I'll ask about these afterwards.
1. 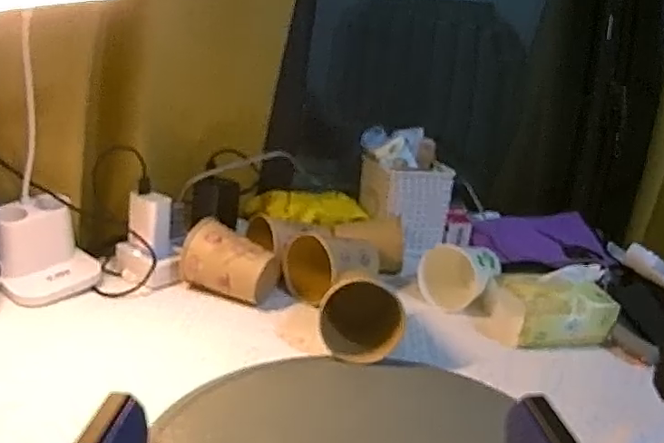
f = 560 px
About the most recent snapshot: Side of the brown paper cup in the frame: left.
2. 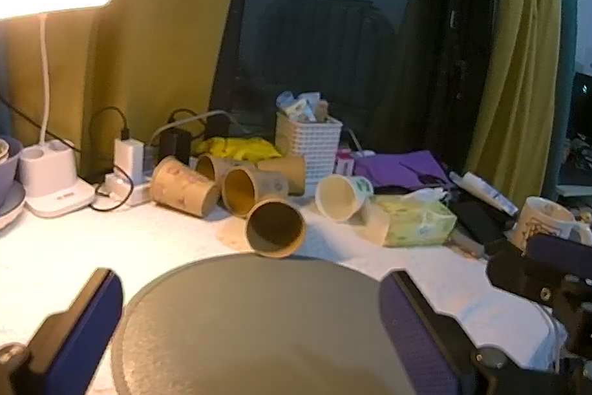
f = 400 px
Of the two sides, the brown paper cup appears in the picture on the left.
